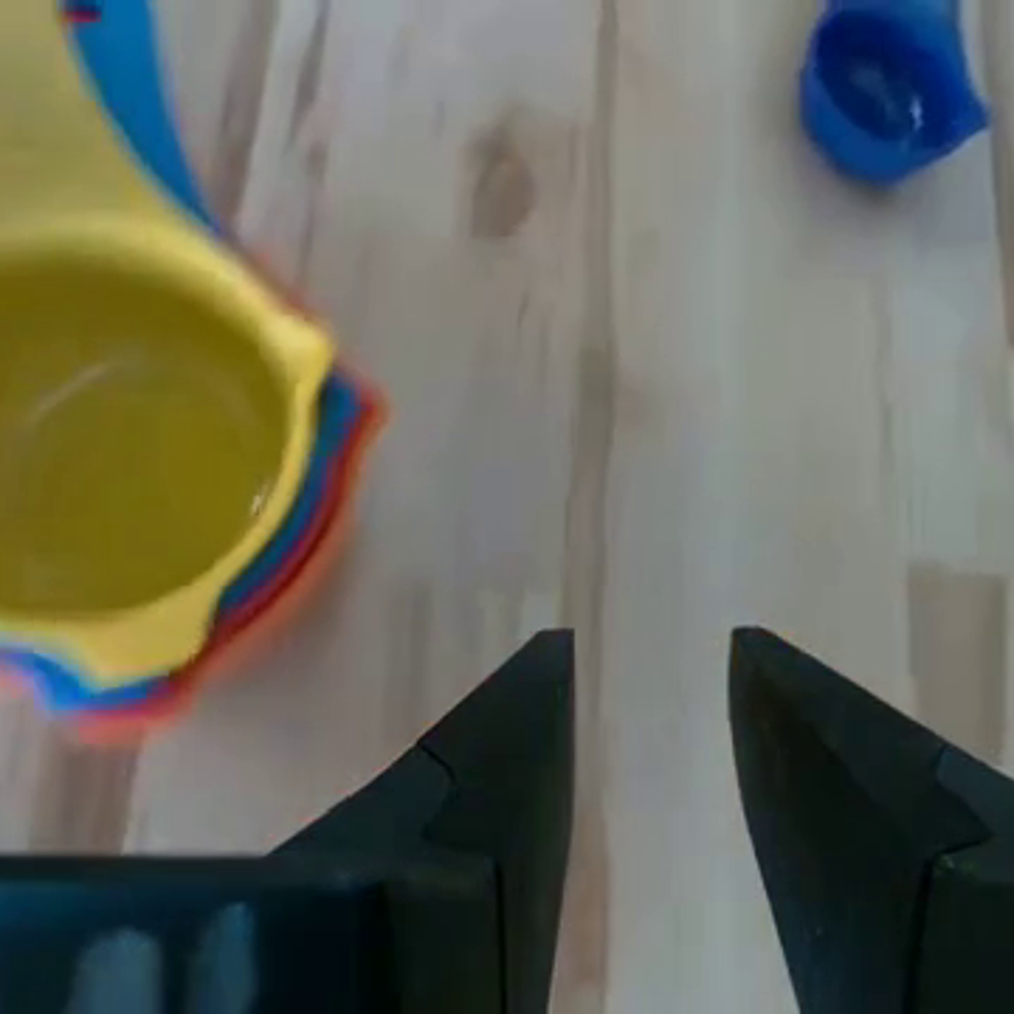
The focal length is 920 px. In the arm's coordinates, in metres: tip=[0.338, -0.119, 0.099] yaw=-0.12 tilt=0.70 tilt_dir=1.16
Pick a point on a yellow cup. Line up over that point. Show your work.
Yellow cup: pixel (63, 407)
Going straight down, the gripper lands at: (519, 741)
Gap right in the picture: about -0.091 m
Gap up in the picture: about 0.053 m
Picture right, in the arm's axes = (cos(yaw), sin(yaw)) = (cos(-0.12), sin(-0.12)) = (0.993, -0.120)
Picture up, in the arm's axes = (-sin(yaw), cos(yaw)) = (0.120, 0.993)
Move = gap right * picture right + gap up * picture up = -0.091 * (0.993, -0.120) + 0.053 * (0.120, 0.993) = (-0.084, 0.064) m
New position = tip + move = (0.338, -0.119) + (-0.084, 0.064) = (0.254, -0.055) m
Length of the move = sqrt((-0.084)^2 + 0.064^2) = 0.106 m
Lined up before the move (within 0.02 m)? 0.106 >= 0.02, so no
